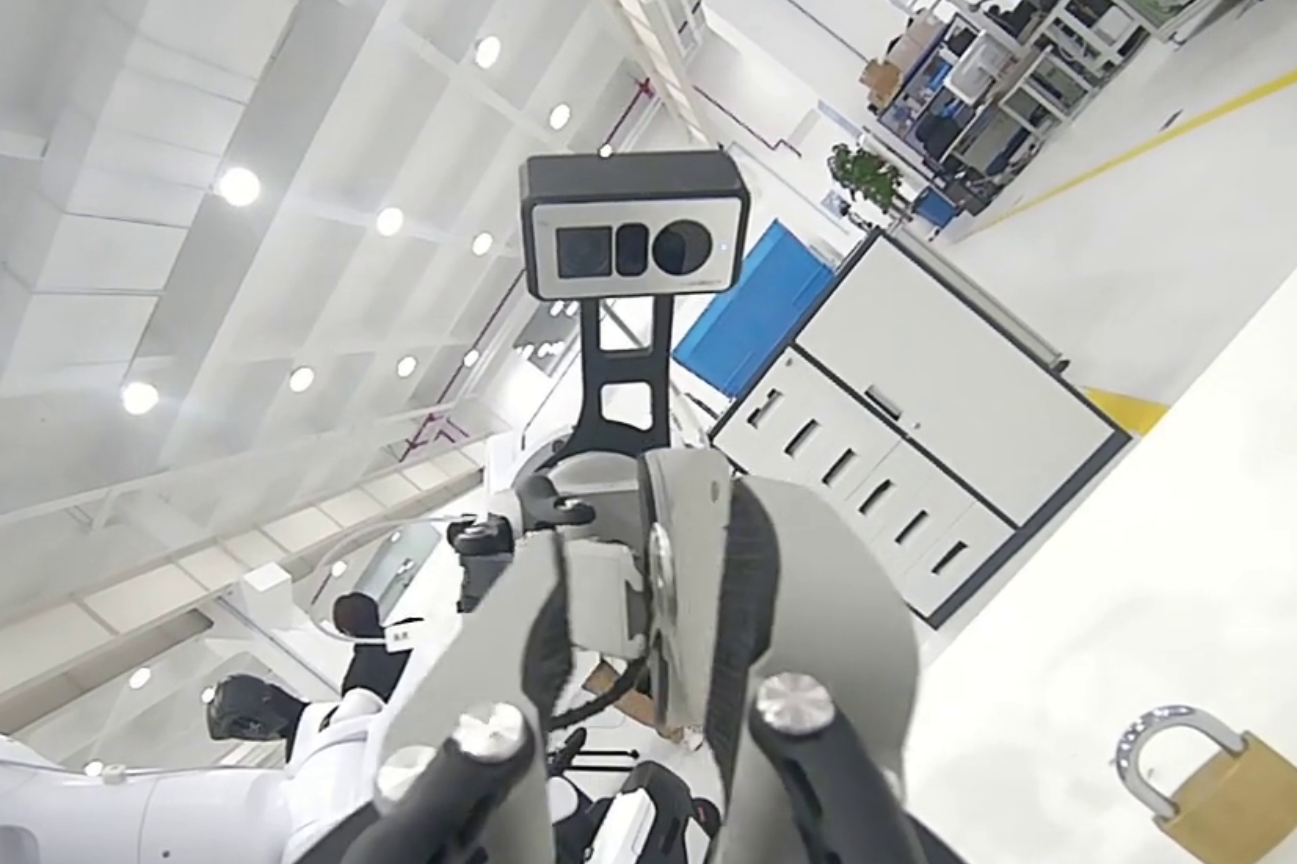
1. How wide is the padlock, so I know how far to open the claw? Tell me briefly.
The width of the padlock is 4.3 cm.
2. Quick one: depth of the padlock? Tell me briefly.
The distance from the camera to the padlock is 23.8 cm.
